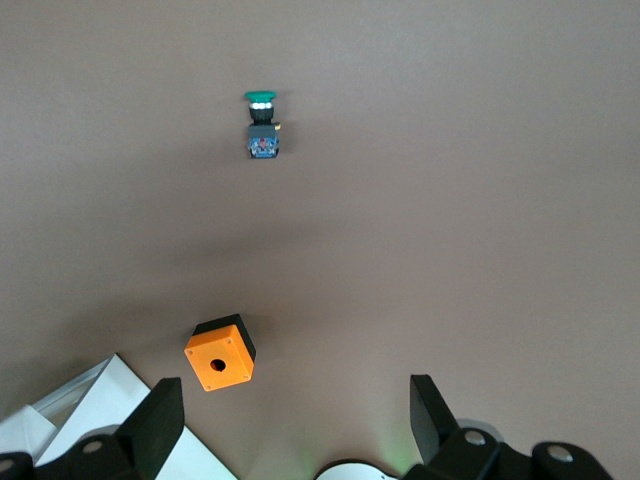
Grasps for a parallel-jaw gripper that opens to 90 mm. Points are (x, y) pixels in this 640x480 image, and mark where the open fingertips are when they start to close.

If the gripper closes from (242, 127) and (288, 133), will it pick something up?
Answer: Yes

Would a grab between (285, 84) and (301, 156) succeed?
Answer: No

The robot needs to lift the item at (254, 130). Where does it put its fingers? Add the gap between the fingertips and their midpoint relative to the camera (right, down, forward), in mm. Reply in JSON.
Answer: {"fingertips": [[242, 125], [288, 124]], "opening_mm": 59, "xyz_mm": [-72, -147, 486]}

